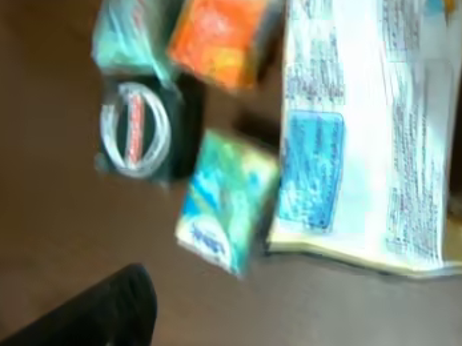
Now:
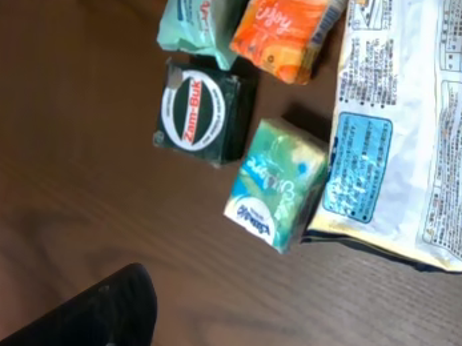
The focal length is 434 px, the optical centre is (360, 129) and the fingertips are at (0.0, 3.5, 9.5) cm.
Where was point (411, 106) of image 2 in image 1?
[360, 96]
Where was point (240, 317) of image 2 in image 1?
out of view
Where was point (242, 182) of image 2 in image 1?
[192, 199]
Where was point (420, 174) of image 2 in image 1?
[376, 169]
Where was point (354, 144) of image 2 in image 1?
[305, 143]
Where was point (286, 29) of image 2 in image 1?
[225, 29]
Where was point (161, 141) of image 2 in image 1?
[103, 164]
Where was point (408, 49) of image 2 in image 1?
[350, 34]
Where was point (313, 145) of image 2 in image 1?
[264, 151]
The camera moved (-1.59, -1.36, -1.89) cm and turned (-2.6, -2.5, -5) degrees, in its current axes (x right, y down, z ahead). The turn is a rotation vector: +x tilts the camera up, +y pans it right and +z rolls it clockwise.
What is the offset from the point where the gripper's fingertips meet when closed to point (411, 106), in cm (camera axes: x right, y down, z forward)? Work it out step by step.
Match in image 1: (360, 96)
Lens distortion: small
With the camera's turn undone = (360, 96) rotated by (2.6, 2.5, 5) degrees = (383, 77)
Disparity in y = 77 - 106 = -29 px
Pixels from centre = 77 - 129 = -52 px
Depth = (focal length * move down - pixels from centre * move ahead) / disparity = (434 * (-1.36) - (-52) * (-1.89)) / (-29) = (-590.24 - 98.28) / (-29) = -688.52 / (-29) = 23.7 cm
Right of the camera = (x - centre x) * depth / focal length = (411 - 360) * 23.7 / 434 = 2.8 cm
Down from the camera = (y - centre y) * depth / focal length = (106 - 129) * 23.7 / 434 = -1.3 cm
From the fingertips = (right, down, depth) - fingertips = (2.8, -1.3, 23.7) - (0.0, 3.5, 9.5) = (2.8, -4.8, 14.2) cm
Would the fingertips close on that exact spot? no
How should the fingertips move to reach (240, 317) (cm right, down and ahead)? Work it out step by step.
Match in image 1: out of view, so can't triangulate
Depth by eye ~ 32.5 cm
Right of the camera ~ -9.1 cm
Down from the camera ~ 14.2 cm
From the fingertips = (right, down, depth) - fingertips = (-9.1, 14.2, 32.5) - (0.0, 3.5, 9.5) = (-9.1, 10.7, 23.0) cm
Would the fingertips close on that exact spot? no
